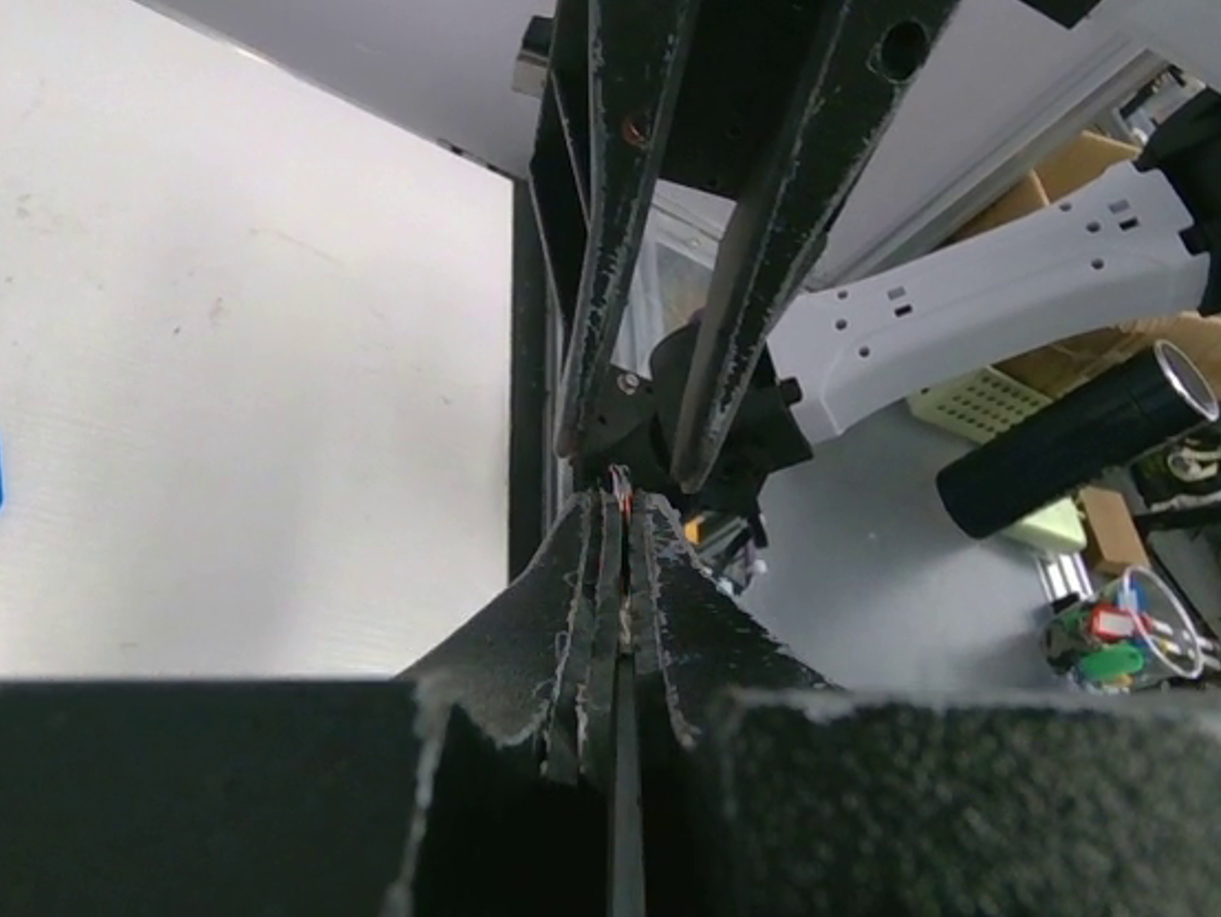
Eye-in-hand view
1. i need the depth for the dark cylinder located at (1140, 404)
69.6 cm.
2. What would the dark cylinder located at (1140, 404) measure tip to tip?
21.1 cm.
3. Give me the width of the dark cylinder located at (1140, 404), please.
6.4 cm.
